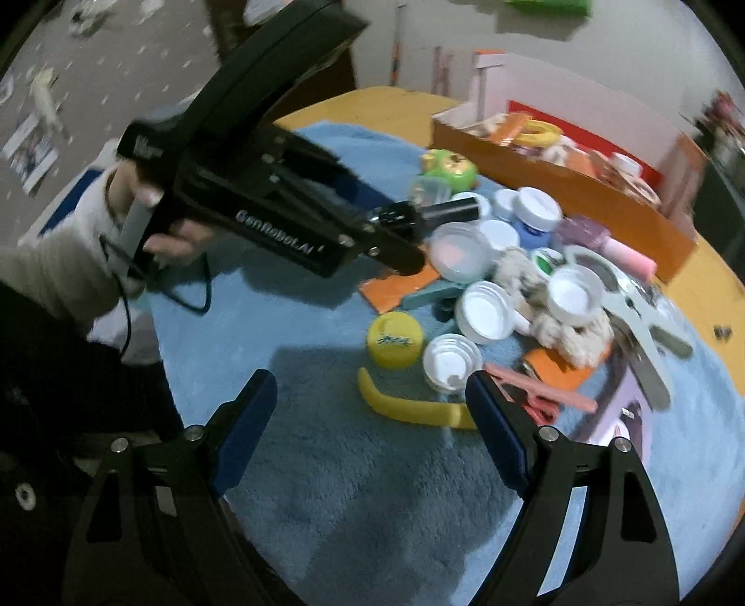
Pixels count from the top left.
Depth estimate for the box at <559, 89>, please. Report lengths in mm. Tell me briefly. The estimated depth of the box at <559, 89> from the camera is 246mm.
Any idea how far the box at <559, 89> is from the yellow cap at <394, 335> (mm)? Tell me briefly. Between the box at <559, 89> and the yellow cap at <394, 335>, the distance is 399mm.
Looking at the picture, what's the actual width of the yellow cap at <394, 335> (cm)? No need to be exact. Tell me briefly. To fit around the yellow cap at <394, 335>, the fingers should spread 3cm.
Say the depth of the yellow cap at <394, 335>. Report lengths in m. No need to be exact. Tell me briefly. In this image, the depth of the yellow cap at <394, 335> is roughly 0.14m.
